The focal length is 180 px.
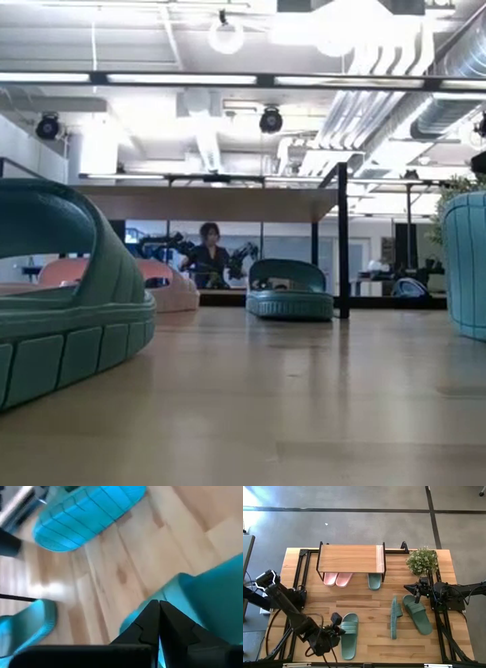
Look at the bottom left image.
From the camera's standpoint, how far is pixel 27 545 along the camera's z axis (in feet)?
1.93

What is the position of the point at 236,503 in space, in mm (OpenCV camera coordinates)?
(161, -104, 235)

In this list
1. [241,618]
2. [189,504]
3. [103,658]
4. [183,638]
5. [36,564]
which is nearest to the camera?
[103,658]

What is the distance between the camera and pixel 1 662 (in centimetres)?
42.7

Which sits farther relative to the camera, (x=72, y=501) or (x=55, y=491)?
(x=55, y=491)

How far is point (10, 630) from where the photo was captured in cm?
47.5

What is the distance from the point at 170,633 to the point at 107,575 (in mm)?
283

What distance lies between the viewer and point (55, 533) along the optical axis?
369 mm

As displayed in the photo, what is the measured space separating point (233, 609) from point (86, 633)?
25.8cm

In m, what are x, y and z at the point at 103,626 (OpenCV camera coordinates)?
(-0.030, 0.088, 0.328)

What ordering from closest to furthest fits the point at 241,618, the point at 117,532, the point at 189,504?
1. the point at 241,618
2. the point at 189,504
3. the point at 117,532

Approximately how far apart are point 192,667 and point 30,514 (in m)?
0.70

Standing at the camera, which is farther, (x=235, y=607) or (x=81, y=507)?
(x=81, y=507)

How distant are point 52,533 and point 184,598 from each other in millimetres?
291

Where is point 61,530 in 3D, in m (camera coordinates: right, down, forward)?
(-0.113, -0.089, 0.364)

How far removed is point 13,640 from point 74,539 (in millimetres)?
284

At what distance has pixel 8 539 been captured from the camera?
1.886 ft

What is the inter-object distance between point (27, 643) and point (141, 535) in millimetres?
336

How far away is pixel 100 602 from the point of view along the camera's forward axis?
0.35 meters

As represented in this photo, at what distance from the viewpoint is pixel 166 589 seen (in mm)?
202

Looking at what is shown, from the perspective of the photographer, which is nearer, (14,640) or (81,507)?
(81,507)

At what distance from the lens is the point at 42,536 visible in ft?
1.21

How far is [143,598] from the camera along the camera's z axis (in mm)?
292
